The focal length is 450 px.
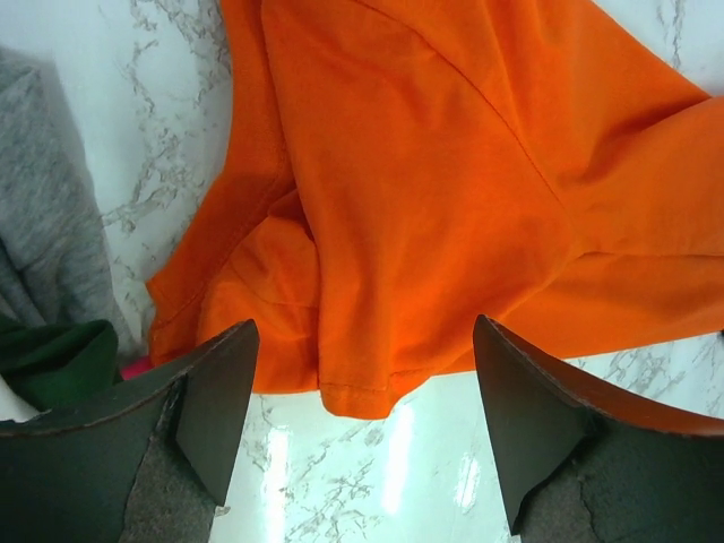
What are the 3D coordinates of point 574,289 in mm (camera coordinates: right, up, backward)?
(131, -10, -281)

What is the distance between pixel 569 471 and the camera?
0.256 feet

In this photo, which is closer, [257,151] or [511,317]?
[257,151]

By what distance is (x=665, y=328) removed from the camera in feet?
1.084

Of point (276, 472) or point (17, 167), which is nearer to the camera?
point (17, 167)

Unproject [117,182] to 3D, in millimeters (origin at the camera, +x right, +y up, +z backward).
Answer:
(-94, 34, -165)

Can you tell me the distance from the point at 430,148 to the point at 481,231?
0.051 m

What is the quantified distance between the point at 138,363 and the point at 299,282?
0.240 ft

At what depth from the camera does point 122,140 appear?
16.1 cm

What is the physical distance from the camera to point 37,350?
0.125 m

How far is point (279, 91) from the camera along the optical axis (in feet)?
0.530

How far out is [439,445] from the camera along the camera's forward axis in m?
0.293

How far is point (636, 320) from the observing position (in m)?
0.315

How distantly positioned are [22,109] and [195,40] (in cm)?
6.1

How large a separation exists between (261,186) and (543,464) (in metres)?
0.135

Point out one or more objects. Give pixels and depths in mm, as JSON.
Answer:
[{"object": "tabletop", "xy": [398, 451], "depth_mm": 279}]

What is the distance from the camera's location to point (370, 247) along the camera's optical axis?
18.7cm

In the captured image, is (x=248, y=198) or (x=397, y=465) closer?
(x=248, y=198)
